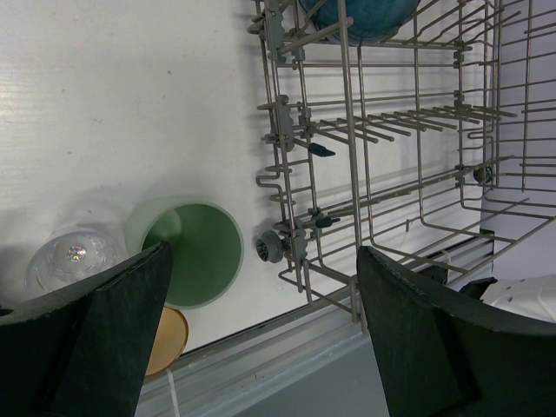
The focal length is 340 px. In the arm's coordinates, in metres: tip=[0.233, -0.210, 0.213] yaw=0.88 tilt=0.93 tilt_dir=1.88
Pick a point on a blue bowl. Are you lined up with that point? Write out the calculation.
Blue bowl: at (377, 17)
Where the gripper would land if it went straight down: (143, 204)
Offset right in the picture ≈ 0.152 m
Offset up in the picture ≈ 0.154 m
Picture right, in the arm's axes = (cos(yaw), sin(yaw)) = (cos(0.88), sin(0.88)) = (0.637, 0.771)
Picture up, in the arm's axes = (-sin(yaw), cos(yaw)) = (-0.771, 0.637)
Move = offset right · picture right + offset up · picture up = 0.152 · (0.637, 0.771) + 0.154 · (-0.771, 0.637) = (-0.022, 0.215) m
New position = tip + move = (0.233, -0.210) + (-0.022, 0.215) = (0.211, 0.005) m
Distance to move = √((-0.022)² + 0.215²) = 0.216 m
Lined up (within 0.02 m)? 0.216 ≥ 0.02, so no
